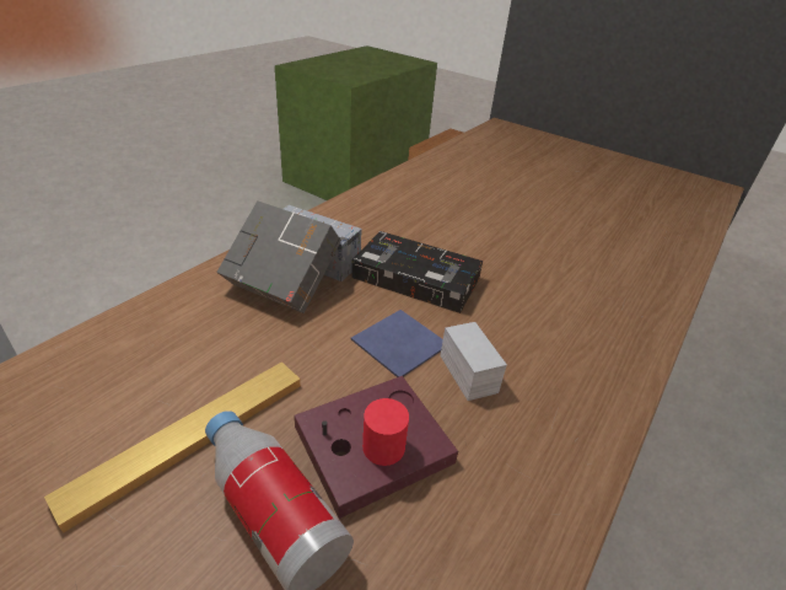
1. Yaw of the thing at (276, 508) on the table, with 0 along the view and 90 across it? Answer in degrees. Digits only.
44
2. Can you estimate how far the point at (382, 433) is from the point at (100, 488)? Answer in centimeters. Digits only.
23.9
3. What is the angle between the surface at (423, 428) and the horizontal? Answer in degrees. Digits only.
0
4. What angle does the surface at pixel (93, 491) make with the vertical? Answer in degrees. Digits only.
90
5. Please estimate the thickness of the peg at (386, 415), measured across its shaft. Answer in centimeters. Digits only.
3.9
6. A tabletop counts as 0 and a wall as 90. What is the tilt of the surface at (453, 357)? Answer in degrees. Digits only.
90
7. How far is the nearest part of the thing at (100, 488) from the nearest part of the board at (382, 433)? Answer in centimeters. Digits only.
3.9
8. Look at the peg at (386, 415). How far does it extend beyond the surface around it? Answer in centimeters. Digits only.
4.4
